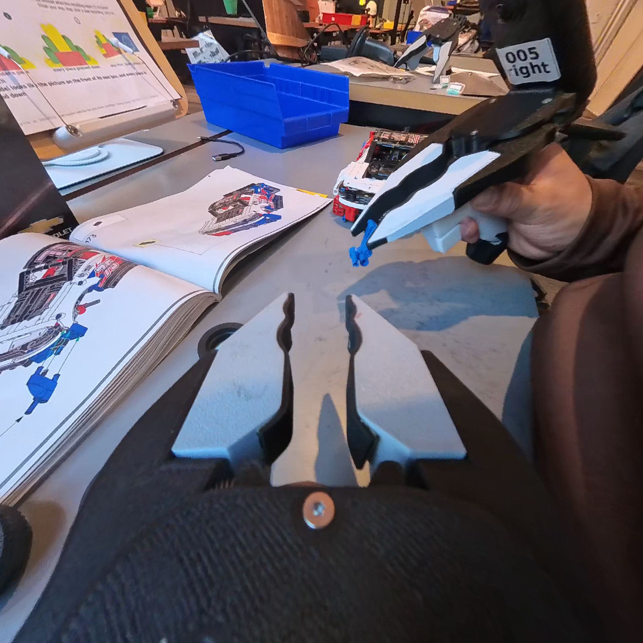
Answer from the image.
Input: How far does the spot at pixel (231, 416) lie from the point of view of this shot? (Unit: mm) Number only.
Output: 71
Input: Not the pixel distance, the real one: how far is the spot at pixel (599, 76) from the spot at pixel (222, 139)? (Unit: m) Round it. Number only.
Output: 6.97
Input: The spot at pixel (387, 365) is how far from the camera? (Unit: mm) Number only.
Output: 88
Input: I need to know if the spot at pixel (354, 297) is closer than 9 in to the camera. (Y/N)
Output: Y
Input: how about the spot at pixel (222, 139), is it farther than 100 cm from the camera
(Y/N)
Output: N
